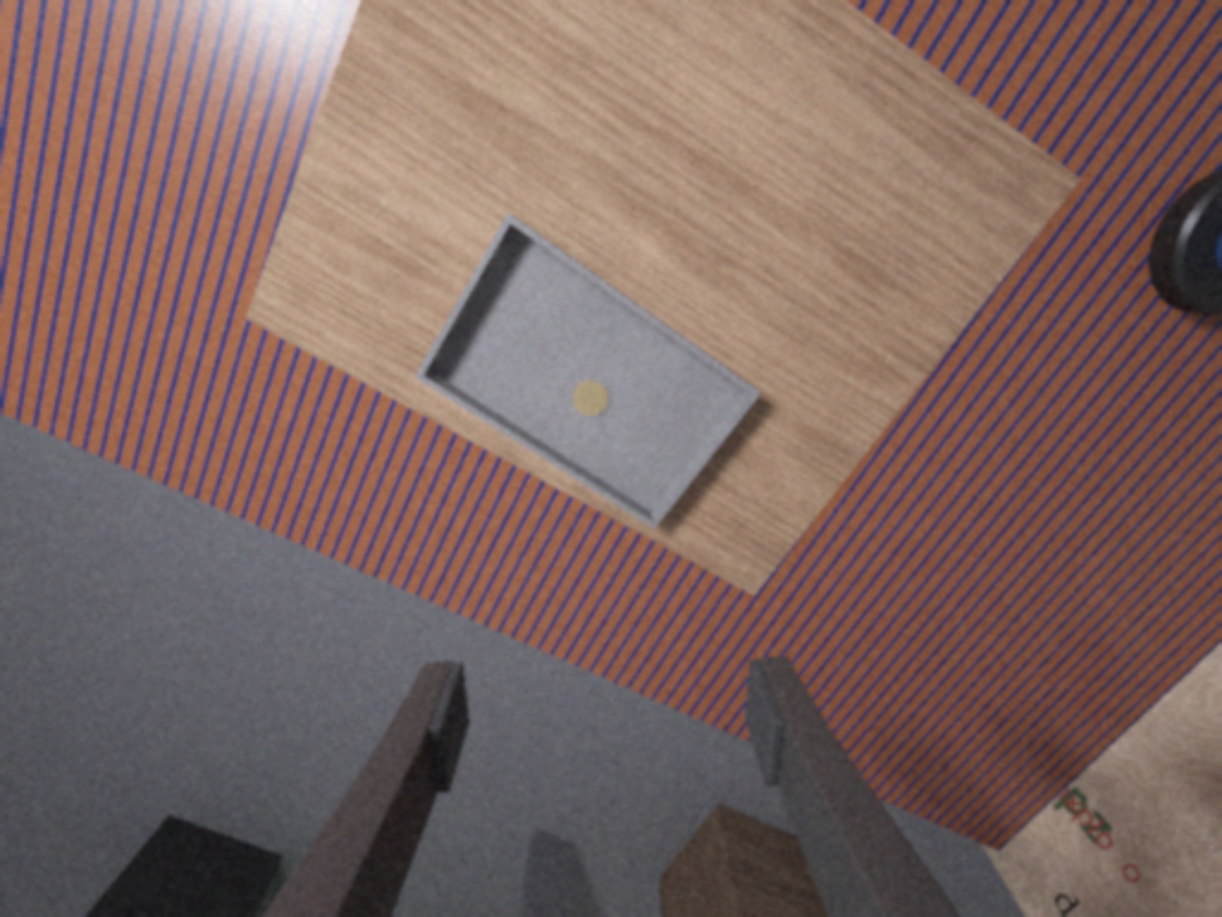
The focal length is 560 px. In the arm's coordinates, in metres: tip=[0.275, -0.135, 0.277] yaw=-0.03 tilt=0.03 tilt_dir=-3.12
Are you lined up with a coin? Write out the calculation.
Coin: pixel (590, 397)
Spot straight below the gripper: (617, 403)
Offset right in the image ≈ -0.018 m
Offset up in the image ≈ 0.005 m
Image right, in the arm's axes = (cos(yaw), sin(yaw)) = (cos(-0.03), sin(-0.03)) = (1.000, -0.030)
Image up, in the arm's axes = (-sin(yaw), cos(yaw)) = (0.030, 1.000)
Move = offset right × image right + offset up × image up = -0.018 × (1.000, -0.030) + 0.005 × (0.030, 1.000) = (-0.018, 0.006) m
New position = tip + move = (0.275, -0.135) + (-0.018, 0.006) = (0.257, -0.129) m
Length of the move = √((-0.018)² + 0.006²) = 0.019 m
Lined up (within 0.02 m)? 0.019 < 0.02, so yes
